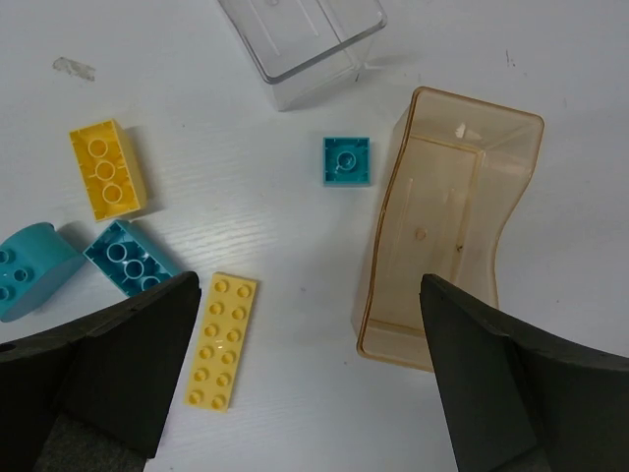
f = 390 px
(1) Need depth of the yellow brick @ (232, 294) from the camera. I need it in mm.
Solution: 271mm
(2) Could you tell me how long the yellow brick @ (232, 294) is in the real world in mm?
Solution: 95mm
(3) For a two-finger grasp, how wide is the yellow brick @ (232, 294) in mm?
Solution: 31mm
